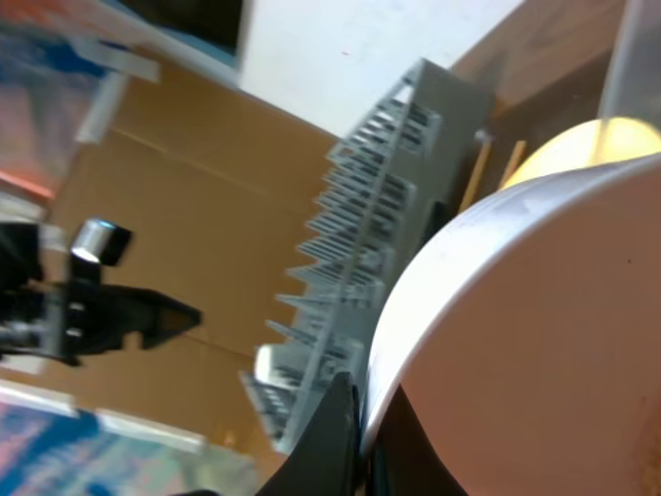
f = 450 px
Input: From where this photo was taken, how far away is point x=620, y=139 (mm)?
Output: 179 mm.
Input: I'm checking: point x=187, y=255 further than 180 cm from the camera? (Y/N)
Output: N.
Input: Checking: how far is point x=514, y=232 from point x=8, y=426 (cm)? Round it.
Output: Just about 120 cm.
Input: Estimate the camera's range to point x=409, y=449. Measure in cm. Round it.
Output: Looks like 6 cm.
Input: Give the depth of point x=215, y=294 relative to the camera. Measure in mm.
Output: Roughly 1078 mm from the viewpoint.
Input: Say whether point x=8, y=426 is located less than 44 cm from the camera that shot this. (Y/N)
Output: N.
